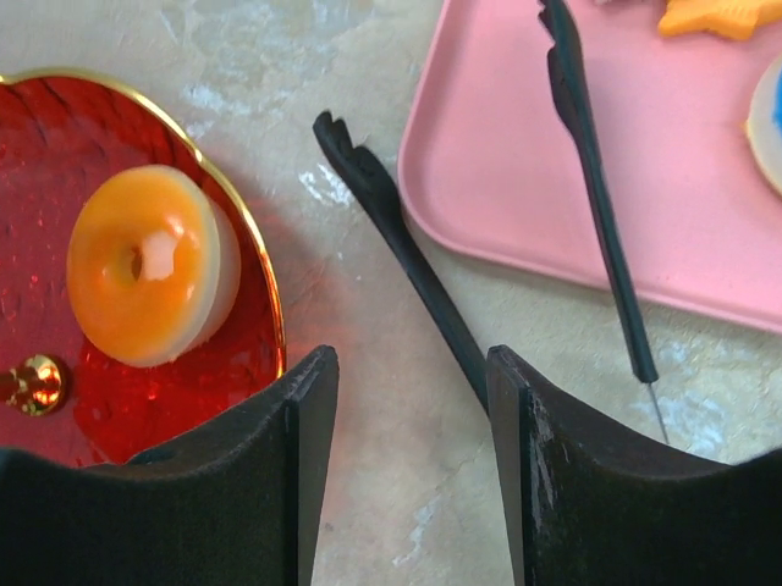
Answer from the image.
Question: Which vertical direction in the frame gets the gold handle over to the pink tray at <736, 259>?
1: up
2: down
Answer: 1: up

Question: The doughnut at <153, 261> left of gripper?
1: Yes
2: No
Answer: 1: Yes

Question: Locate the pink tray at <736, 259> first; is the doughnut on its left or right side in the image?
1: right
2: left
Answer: 2: left

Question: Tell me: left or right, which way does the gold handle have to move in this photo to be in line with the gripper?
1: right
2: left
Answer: 1: right

